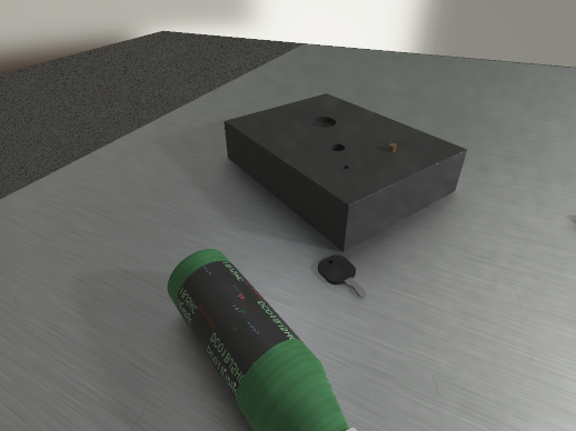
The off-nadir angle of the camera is 52°.
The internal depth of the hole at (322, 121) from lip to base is 0.7 cm.
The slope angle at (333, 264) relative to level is 1°.
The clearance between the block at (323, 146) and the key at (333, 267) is 0.8 cm.
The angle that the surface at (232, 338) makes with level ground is 30°.
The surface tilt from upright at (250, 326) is 87°.
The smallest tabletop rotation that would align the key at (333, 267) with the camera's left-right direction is 58°.
